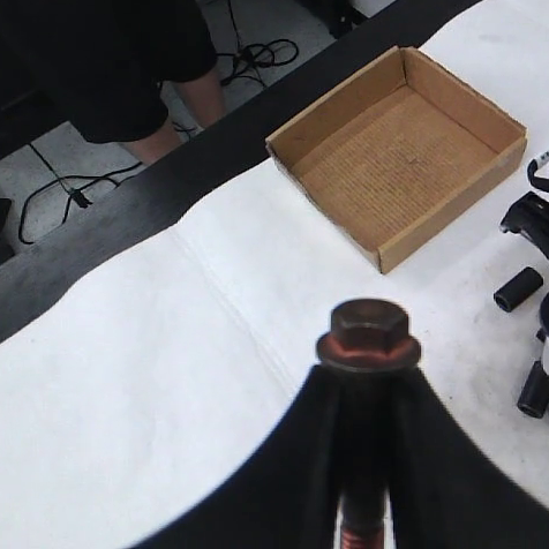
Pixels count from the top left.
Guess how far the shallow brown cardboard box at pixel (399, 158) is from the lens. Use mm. 500
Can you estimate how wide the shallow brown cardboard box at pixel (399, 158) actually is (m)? 0.163
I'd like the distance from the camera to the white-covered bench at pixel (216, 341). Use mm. 440
